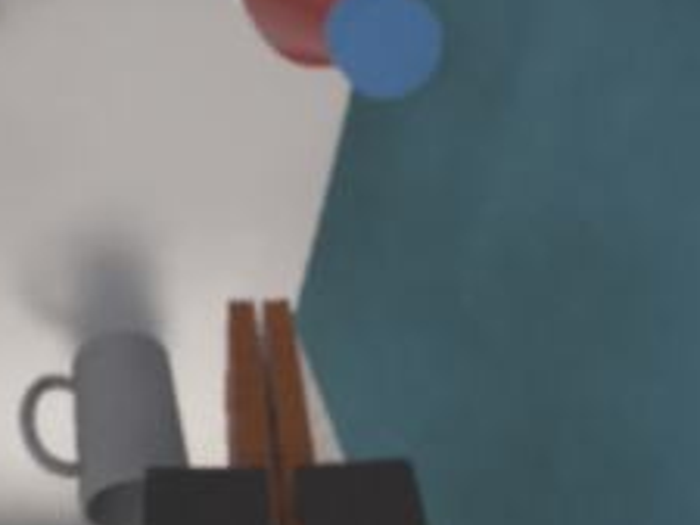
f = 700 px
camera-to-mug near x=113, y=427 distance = 14.6 in
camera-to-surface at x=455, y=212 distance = 28.9 in
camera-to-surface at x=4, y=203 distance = 13.6 in
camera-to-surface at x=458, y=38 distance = 28.0 in
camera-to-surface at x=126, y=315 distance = 16.6 in
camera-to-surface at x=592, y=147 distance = 21.3 in
